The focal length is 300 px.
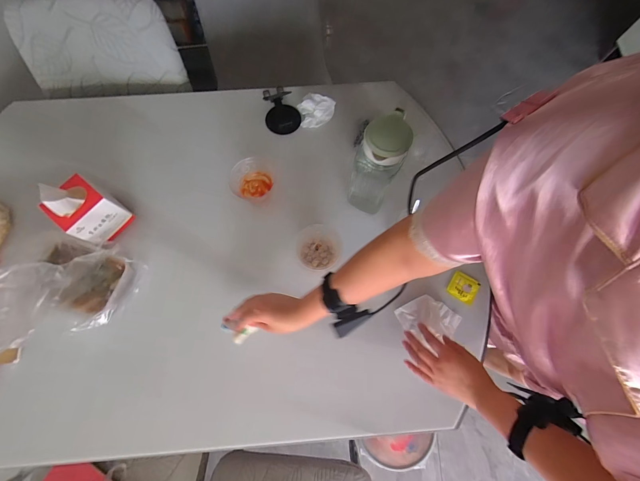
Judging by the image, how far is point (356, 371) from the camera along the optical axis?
606mm

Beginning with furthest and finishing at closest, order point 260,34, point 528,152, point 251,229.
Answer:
point 260,34 → point 251,229 → point 528,152

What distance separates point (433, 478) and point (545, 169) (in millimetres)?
1341

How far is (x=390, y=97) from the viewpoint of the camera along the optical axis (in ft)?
2.637

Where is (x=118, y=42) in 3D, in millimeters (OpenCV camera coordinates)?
(-509, -499, 748)

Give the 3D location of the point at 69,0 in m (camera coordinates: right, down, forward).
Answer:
(-0.592, -0.566, 0.702)

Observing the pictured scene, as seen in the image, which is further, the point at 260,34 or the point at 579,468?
the point at 260,34

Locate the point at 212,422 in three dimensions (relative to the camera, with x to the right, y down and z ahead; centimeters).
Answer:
(-19.0, 32.2, 52.6)

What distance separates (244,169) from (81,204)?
0.320 m

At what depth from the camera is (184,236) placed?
667 mm

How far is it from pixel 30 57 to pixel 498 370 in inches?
64.22

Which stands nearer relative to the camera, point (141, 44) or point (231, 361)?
point (231, 361)

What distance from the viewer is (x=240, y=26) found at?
1187 millimetres

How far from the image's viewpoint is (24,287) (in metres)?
0.519

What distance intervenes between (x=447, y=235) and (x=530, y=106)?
144mm

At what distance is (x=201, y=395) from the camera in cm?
52.3

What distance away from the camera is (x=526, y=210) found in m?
0.252

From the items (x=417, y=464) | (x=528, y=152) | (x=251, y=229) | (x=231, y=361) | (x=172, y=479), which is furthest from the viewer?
(x=417, y=464)

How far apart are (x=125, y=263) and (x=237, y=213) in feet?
0.795

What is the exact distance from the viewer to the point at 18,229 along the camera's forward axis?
26.18 inches

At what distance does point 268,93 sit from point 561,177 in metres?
0.725

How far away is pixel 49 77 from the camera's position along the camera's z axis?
2.584 feet

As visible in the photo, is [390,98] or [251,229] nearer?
[251,229]
